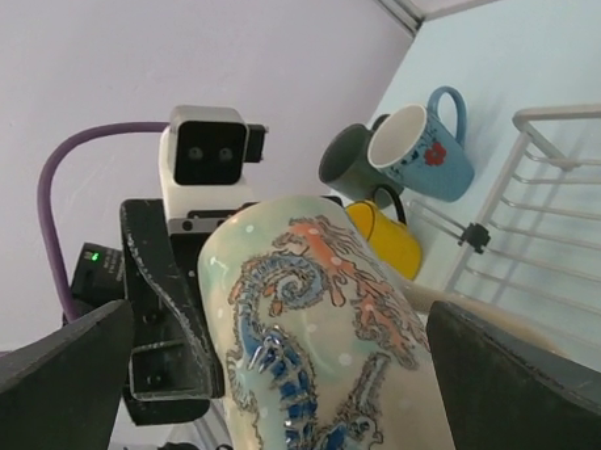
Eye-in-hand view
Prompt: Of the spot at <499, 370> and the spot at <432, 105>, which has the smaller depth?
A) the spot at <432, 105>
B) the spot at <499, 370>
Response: B

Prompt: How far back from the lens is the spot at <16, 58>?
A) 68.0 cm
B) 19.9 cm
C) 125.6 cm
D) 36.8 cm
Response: A

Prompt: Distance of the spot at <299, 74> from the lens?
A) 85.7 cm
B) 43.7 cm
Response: A

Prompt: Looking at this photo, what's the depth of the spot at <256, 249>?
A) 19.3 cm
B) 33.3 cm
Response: A

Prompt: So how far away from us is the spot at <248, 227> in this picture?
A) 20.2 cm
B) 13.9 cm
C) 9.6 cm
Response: A

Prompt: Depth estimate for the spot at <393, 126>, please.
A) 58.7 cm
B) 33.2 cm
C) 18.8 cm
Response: A

